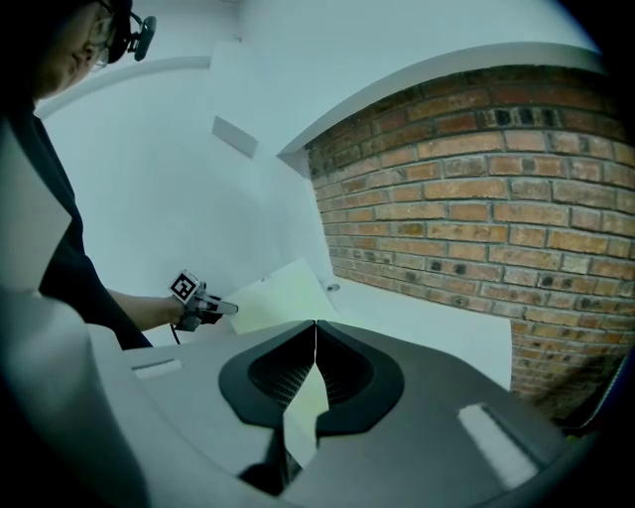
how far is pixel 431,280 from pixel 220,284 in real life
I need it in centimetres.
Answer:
It comes to 88.2 centimetres.
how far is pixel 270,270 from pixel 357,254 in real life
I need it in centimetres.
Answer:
It comes to 45.9 centimetres.
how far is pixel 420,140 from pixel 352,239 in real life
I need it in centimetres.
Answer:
It comes to 44.1 centimetres.
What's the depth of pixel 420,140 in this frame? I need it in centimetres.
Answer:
Looks like 31.2 centimetres.
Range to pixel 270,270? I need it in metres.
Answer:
That's 0.775 metres.
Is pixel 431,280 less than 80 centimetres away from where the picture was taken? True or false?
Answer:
true
